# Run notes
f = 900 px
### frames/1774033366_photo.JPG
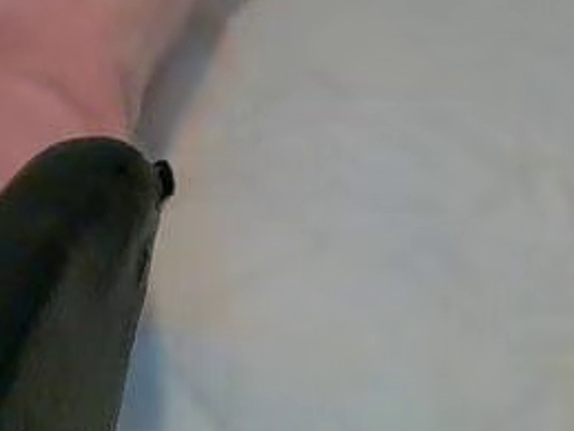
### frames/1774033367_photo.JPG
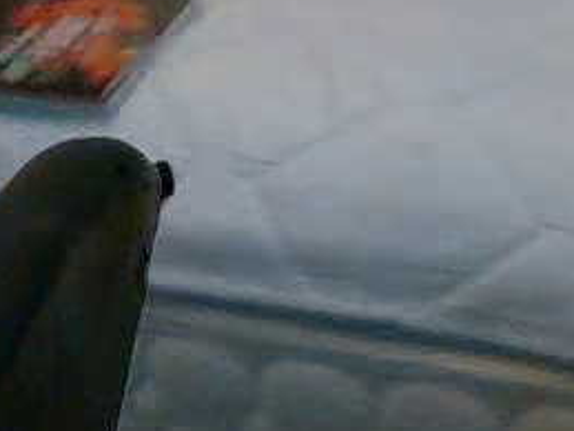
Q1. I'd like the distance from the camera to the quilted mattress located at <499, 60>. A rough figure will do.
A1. 53 centimeters

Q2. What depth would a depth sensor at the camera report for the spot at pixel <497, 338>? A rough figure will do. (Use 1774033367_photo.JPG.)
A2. 45 centimeters

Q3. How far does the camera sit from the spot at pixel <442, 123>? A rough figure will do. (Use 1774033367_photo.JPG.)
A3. 49 centimeters

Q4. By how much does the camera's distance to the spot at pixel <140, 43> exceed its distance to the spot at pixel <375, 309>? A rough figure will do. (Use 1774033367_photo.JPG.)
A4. 11 centimeters

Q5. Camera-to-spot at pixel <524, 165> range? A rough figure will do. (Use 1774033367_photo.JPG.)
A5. 46 centimeters

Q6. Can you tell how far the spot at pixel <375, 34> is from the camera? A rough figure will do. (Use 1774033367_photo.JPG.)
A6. 57 centimeters

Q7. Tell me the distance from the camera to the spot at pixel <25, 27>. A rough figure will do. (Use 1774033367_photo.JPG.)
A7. 60 centimeters

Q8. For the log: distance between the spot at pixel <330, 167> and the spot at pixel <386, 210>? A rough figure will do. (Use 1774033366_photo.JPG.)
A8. 5 centimeters

